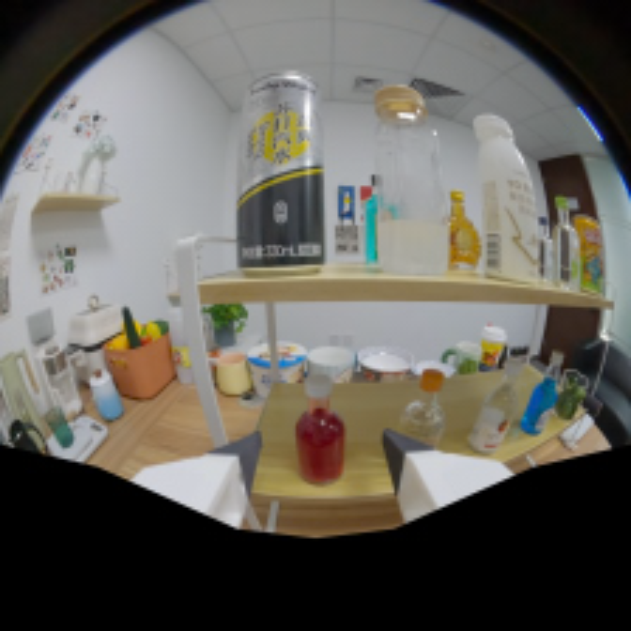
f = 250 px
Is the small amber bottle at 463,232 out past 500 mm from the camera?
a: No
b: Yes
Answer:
a
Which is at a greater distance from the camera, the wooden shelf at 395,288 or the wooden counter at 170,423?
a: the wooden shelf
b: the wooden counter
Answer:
b
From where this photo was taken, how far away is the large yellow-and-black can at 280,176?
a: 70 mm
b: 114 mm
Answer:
b
